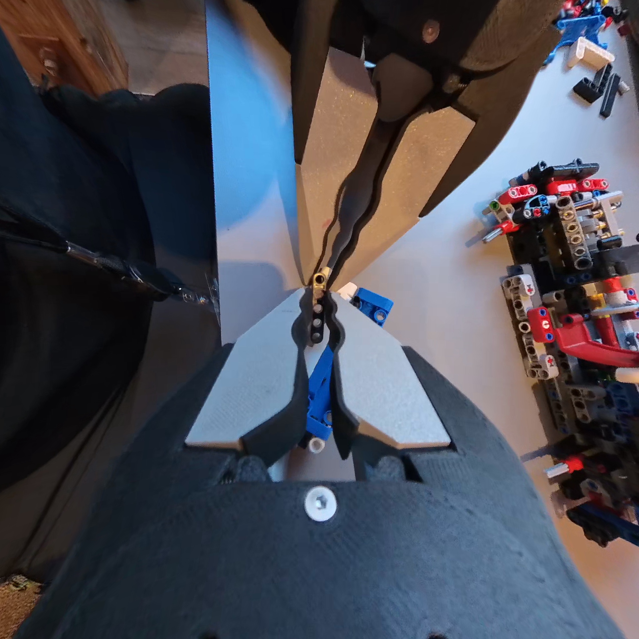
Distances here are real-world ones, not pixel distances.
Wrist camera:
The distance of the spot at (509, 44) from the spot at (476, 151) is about 3.2 centimeters.
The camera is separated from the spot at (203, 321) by 23.6 centimeters.
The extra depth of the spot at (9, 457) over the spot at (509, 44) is 6.7 centimeters.
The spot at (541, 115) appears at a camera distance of 22.6 centimeters.
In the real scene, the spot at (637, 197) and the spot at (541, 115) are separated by 11.1 centimeters, point to point.
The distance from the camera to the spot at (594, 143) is 23.3 centimeters.
